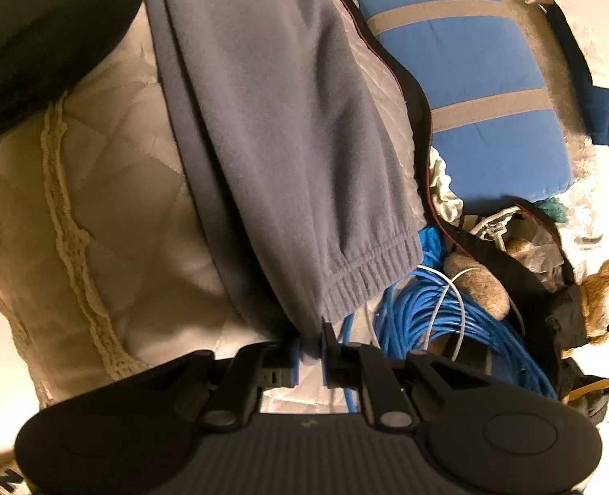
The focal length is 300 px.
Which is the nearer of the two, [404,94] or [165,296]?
[165,296]

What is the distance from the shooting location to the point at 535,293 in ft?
1.207

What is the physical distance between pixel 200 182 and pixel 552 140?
2.024ft

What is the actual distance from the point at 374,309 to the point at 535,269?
13.01 inches

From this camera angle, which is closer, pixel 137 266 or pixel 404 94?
pixel 137 266

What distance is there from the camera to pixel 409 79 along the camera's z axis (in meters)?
0.421

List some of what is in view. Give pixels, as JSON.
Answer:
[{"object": "ribbed cuff", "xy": [370, 277]}, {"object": "teddy bear", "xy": [603, 302]}]

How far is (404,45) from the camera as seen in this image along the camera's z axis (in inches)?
16.98

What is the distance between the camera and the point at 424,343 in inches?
12.43

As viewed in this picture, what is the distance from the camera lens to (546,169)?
418mm

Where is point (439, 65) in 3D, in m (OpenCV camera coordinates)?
(0.238, -0.326, 0.421)

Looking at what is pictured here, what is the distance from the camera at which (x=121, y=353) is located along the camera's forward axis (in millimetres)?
110

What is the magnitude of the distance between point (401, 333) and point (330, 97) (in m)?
0.229

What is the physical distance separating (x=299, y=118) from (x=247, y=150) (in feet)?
0.184

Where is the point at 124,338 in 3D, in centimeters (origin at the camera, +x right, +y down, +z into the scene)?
(-8.0, 3.9, 11.2)

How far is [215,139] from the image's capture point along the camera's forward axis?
0.124 metres

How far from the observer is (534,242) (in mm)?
417
